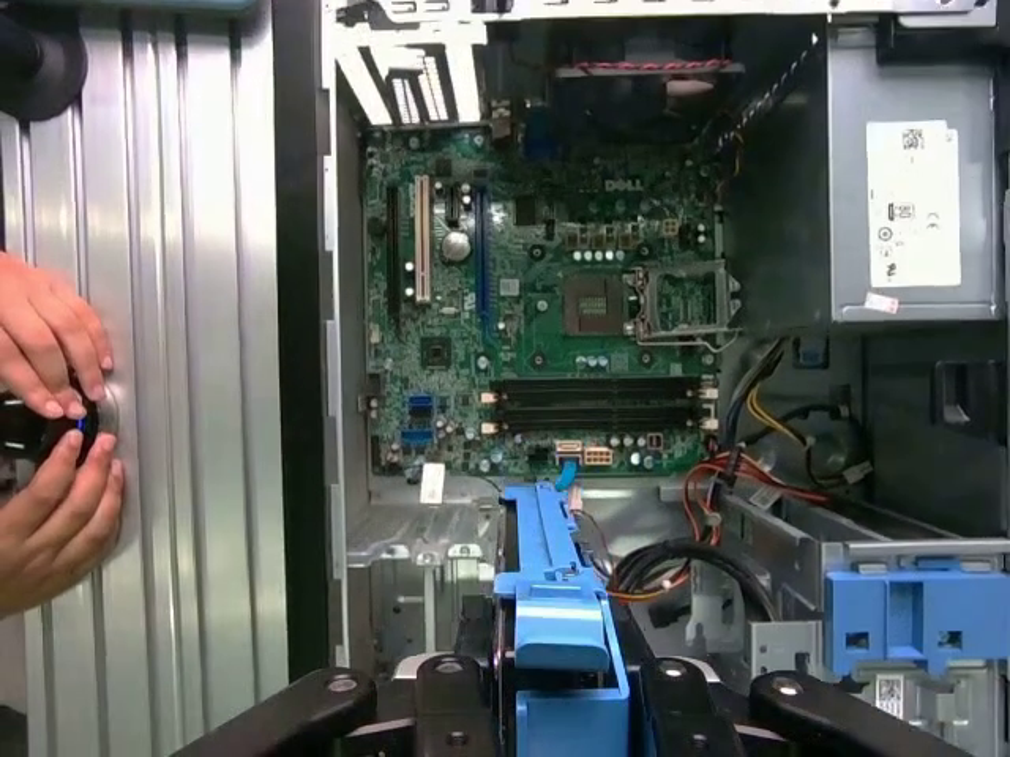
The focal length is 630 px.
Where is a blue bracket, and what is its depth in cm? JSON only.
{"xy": [935, 615], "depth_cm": 28.2}
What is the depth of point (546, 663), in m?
0.112
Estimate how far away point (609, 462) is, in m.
0.425
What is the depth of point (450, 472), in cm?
43.8
